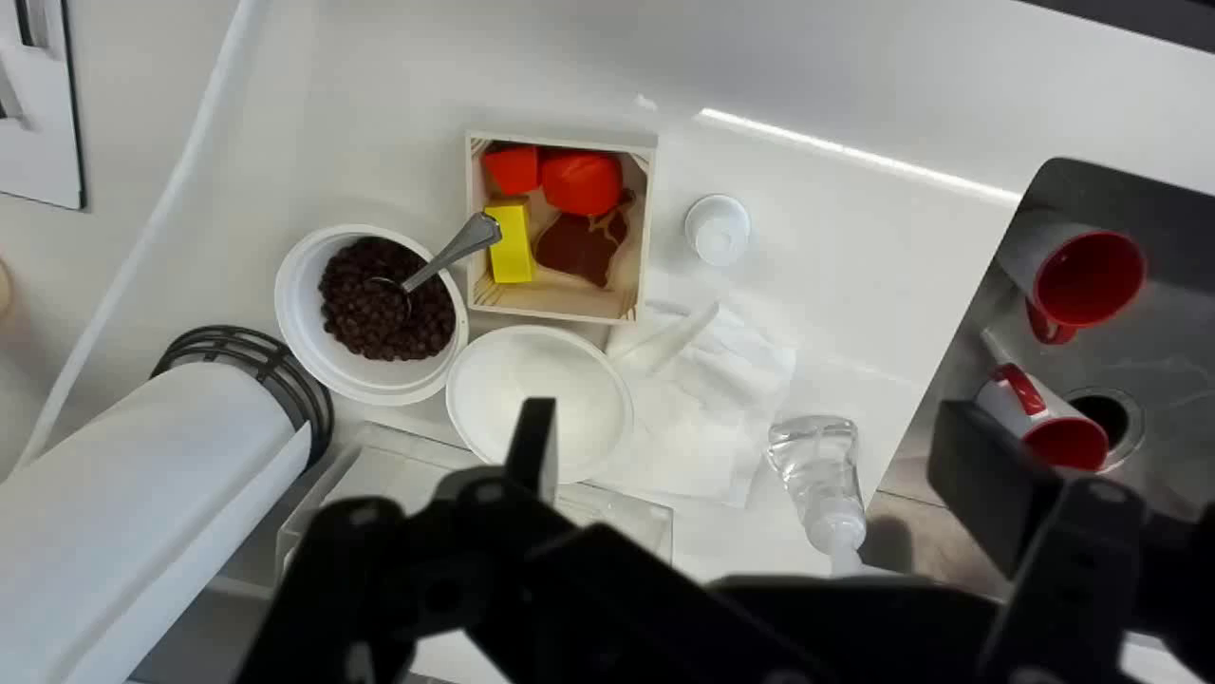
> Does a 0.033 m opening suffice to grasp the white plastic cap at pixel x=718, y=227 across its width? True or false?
False.
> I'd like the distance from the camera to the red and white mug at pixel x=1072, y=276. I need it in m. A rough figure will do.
0.67 m.
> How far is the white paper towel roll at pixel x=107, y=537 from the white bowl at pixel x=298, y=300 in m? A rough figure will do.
0.21 m.
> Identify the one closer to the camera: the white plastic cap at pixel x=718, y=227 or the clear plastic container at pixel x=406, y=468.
The white plastic cap.
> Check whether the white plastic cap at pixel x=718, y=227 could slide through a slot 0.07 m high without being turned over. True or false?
True.
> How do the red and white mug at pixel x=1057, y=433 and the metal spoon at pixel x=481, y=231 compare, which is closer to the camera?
The metal spoon.
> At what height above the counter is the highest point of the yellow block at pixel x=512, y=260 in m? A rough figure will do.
0.04 m.
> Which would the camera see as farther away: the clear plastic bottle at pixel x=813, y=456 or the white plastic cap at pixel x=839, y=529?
The clear plastic bottle.
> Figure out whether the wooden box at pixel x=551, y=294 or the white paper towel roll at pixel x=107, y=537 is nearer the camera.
The white paper towel roll.
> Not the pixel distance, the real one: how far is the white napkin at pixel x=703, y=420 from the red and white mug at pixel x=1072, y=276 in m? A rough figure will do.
0.39 m.
